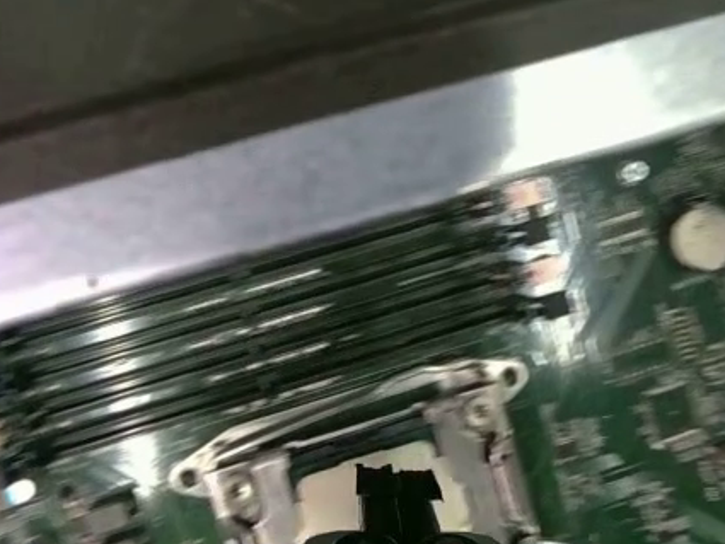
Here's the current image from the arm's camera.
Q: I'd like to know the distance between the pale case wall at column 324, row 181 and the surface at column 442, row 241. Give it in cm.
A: About 15.5 cm.
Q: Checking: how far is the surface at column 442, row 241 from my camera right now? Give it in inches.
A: About 7.6 in.
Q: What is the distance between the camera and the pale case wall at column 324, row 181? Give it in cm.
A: About 4.0 cm.
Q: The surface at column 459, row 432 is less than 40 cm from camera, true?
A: Yep.
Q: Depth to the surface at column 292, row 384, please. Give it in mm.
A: About 191 mm.
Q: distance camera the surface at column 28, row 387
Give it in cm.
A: About 17.9 cm.
